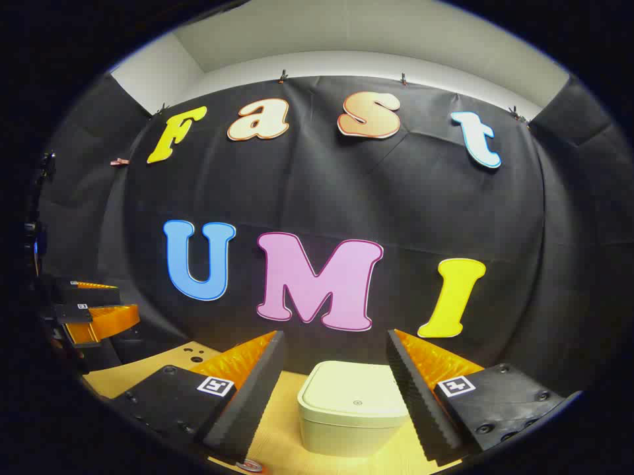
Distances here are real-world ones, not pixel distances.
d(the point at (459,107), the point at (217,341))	1.402 m
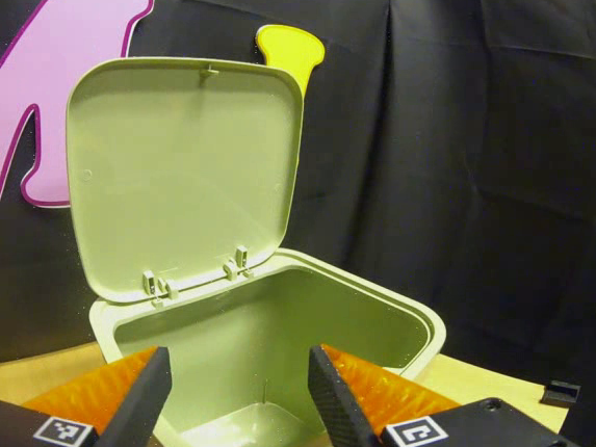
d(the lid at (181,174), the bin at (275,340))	0.240 m
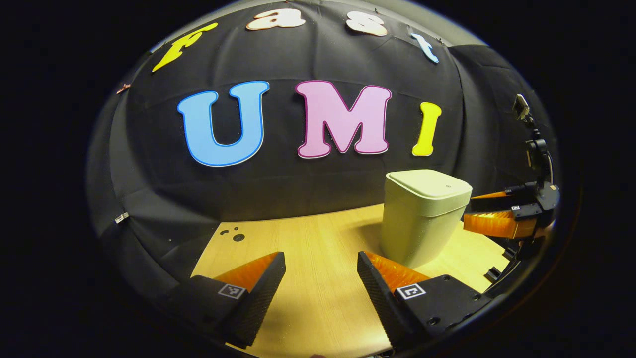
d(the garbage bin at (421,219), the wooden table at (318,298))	0.332 m
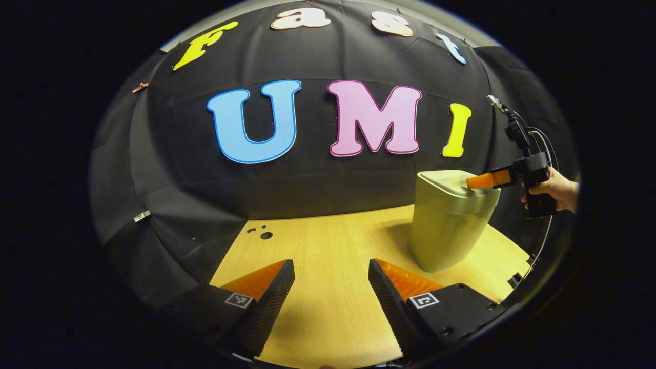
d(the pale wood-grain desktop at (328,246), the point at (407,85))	0.738 m
